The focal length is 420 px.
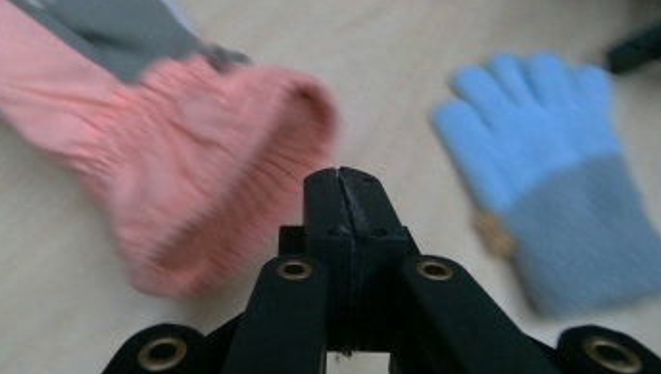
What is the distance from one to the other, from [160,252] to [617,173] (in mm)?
193

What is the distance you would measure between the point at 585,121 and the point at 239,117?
6.50 inches

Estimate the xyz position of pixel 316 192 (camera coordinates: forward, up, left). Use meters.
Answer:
(0.094, -0.001, 0.003)

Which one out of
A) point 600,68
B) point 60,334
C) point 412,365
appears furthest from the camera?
point 600,68

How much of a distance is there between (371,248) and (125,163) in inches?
4.12

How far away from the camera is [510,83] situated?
0.712 feet

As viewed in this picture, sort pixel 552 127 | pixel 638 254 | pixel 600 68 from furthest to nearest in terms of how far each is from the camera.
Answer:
pixel 600 68
pixel 552 127
pixel 638 254

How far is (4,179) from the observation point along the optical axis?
0.568 ft

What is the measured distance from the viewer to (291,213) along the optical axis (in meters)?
0.170

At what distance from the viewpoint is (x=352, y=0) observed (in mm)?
249

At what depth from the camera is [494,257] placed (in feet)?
0.587

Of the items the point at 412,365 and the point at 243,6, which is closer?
the point at 412,365

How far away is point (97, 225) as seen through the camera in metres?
0.167

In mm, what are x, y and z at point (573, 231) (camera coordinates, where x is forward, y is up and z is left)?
(173, -18, -97)

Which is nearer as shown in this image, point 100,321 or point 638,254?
point 100,321

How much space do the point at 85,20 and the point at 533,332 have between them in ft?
0.803

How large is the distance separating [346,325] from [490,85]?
0.177 meters

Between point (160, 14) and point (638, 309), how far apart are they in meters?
0.252

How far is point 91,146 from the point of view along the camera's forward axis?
0.146 metres

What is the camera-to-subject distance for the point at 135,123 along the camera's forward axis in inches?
6.03

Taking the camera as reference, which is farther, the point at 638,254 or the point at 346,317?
the point at 638,254

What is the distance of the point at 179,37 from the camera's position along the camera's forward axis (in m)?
0.201

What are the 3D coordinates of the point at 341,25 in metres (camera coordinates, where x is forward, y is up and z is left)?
(0.238, 0.093, -0.006)
